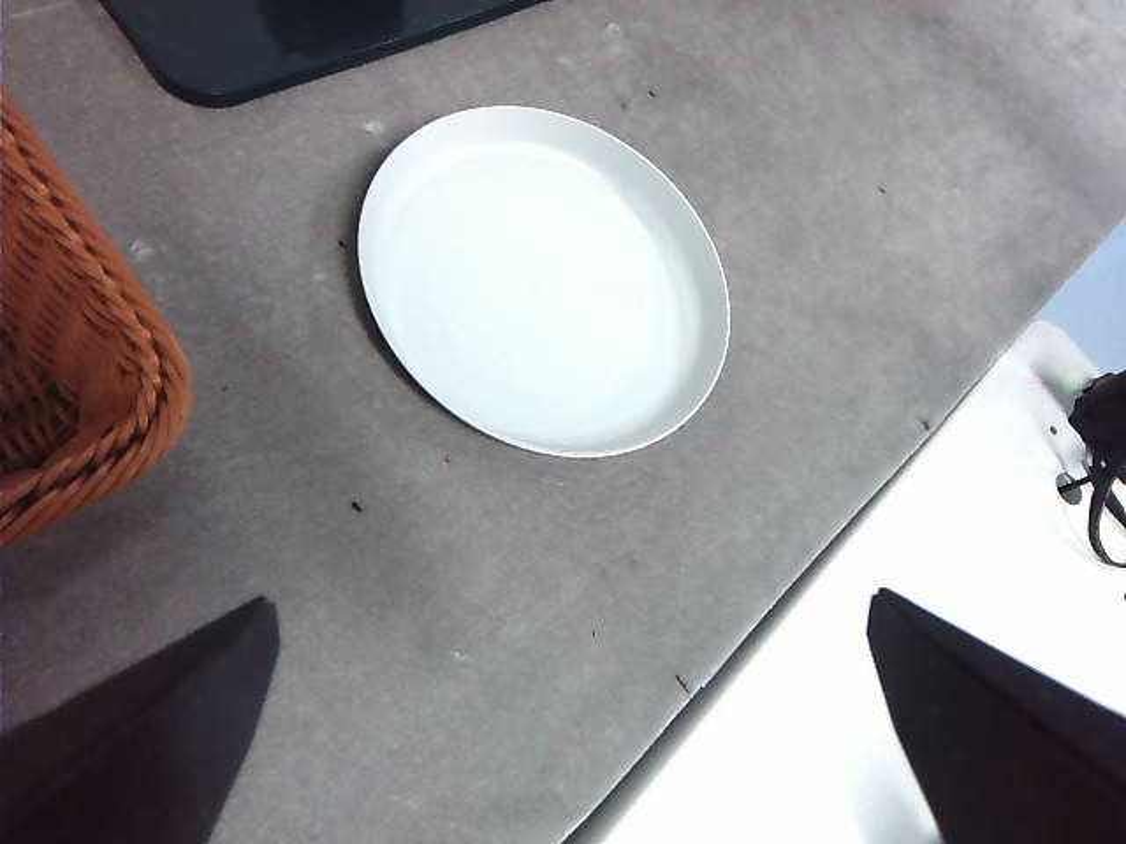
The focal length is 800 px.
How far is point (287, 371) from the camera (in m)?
0.34
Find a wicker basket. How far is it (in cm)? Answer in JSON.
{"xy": [95, 391], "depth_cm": 27.5}
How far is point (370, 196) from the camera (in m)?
0.36
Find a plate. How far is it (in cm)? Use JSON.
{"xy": [546, 285], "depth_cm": 39.5}
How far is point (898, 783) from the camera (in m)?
0.38
